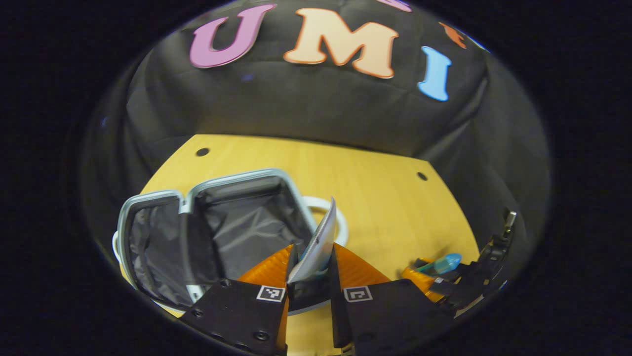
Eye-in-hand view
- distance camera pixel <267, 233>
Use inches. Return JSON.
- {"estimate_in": 11.7}
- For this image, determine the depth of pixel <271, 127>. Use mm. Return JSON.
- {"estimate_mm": 539}
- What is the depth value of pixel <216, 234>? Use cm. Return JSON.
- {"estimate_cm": 26.4}
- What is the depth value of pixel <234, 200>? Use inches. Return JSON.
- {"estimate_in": 12.8}
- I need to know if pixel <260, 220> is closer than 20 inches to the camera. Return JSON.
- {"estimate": true}
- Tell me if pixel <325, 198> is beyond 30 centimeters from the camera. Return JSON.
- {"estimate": true}
